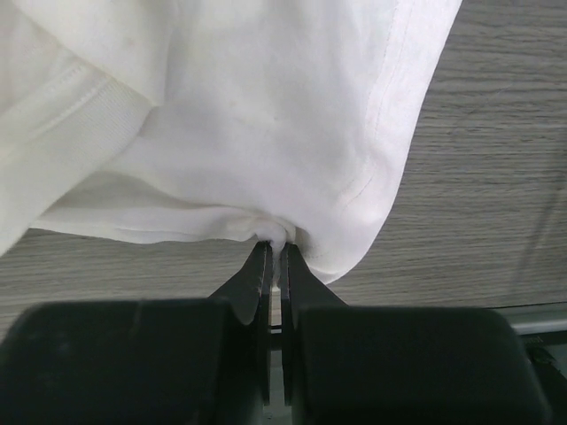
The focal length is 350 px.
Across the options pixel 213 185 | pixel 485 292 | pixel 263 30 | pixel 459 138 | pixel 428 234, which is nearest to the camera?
pixel 263 30

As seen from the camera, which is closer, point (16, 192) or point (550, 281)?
point (16, 192)

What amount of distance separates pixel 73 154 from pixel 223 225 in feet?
0.202

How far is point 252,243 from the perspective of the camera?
0.165 meters

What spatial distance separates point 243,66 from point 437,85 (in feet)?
0.265

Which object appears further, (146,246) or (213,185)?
(146,246)

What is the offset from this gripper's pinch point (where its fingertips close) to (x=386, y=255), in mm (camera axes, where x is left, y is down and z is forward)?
(-56, 5, 33)

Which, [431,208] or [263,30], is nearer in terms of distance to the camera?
[263,30]

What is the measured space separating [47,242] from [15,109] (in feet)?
0.185

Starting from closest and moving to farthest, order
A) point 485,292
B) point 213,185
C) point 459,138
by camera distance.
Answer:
point 213,185 < point 459,138 < point 485,292

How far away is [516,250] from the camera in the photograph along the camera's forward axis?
0.197 metres

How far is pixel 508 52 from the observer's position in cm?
14.1

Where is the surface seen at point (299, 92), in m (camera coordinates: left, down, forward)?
(-0.005, -0.043, 0.124)

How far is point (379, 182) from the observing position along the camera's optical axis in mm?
140

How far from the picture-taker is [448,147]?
0.517 feet

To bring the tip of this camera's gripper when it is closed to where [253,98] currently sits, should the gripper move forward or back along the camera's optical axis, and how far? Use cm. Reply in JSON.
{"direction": "back", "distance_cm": 2.4}

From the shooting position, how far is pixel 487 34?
136 mm

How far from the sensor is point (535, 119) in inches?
6.22

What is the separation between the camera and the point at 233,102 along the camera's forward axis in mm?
125

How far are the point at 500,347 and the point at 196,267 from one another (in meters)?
0.149

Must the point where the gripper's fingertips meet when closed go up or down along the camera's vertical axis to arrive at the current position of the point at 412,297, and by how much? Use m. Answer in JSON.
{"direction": "down", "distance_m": 0.032}

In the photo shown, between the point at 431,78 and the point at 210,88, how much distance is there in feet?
0.266

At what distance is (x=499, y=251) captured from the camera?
195 millimetres

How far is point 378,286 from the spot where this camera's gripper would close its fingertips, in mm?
74

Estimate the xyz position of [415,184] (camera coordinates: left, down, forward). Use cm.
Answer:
(-6.2, -1.3, 16.4)

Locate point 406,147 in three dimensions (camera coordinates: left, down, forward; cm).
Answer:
(-4.8, -2.5, 13.6)

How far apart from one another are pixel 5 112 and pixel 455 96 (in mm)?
174
